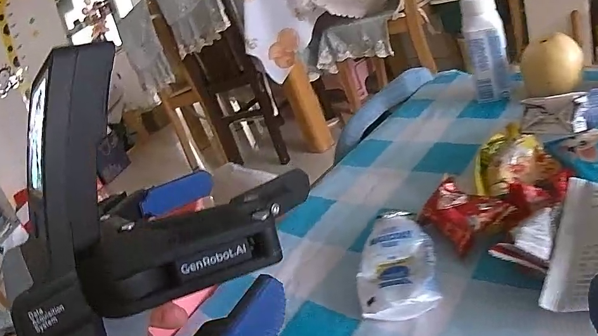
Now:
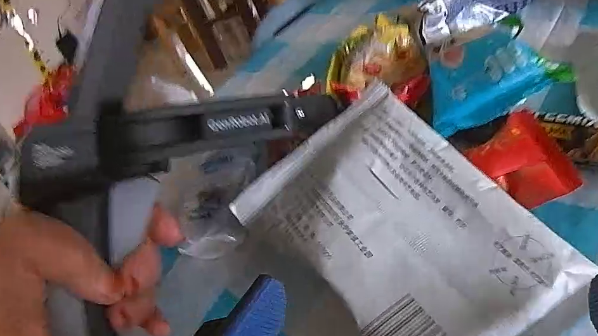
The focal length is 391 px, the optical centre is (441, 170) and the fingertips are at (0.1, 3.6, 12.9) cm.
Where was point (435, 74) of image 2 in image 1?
[579, 168]
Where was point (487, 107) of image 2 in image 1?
out of view
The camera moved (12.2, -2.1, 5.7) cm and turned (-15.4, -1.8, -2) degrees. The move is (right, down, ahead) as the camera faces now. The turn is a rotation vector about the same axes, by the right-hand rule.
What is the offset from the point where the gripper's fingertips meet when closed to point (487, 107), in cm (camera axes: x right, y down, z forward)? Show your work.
In image 1: out of view, so can't triangulate
Depth by eye: about 19.4 cm
Right of the camera = (x - centre x) * depth / focal length = (487 - 441) * 19.4 / 391 = 2.3 cm
Down from the camera = (y - centre y) * depth / focal length = (107 - 170) * 19.4 / 391 = -3.1 cm
Offset = (right, down, depth) - fingertips = (2.3, -3.1, 19.4) - (0.1, 3.6, 12.9) = (2.2, -6.7, 6.5) cm
Between the fingers? no
